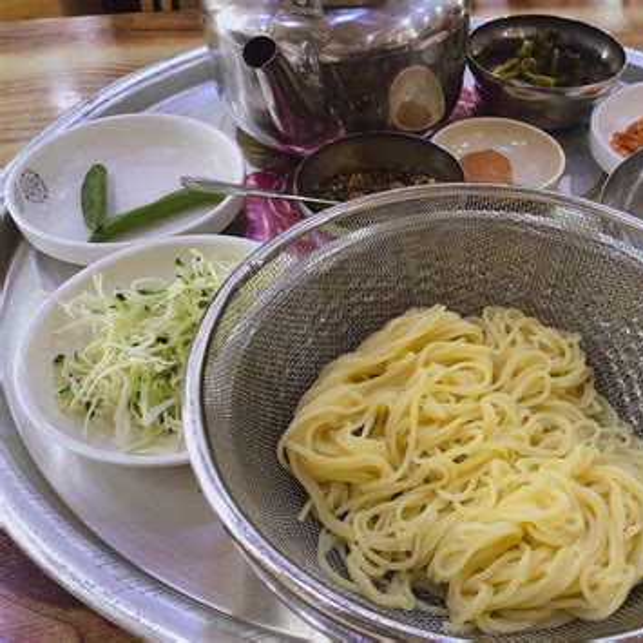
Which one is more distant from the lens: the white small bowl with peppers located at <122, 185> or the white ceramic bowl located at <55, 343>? The white small bowl with peppers
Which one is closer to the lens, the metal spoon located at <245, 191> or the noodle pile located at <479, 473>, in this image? The noodle pile
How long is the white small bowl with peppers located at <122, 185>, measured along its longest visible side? 12 cm
